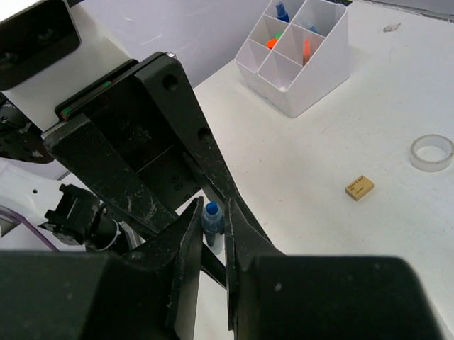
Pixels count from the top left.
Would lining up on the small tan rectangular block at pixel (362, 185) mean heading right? yes
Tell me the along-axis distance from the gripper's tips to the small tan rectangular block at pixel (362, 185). That'd be 6.0 in.
